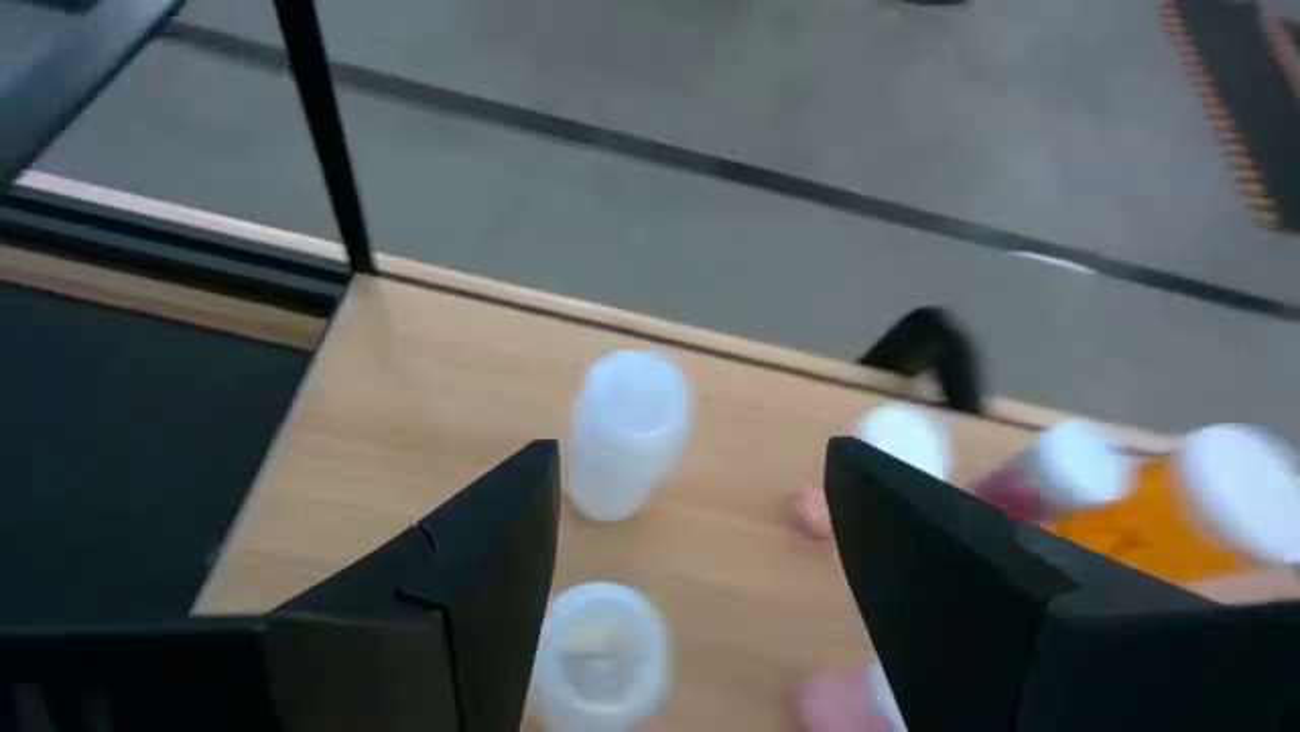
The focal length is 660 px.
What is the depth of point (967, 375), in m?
0.299
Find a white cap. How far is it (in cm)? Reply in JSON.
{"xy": [1233, 458], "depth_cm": 20.6}
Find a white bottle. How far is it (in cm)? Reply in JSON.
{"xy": [634, 397], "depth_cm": 18.1}
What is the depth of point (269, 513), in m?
0.204
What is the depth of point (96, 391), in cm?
25.7
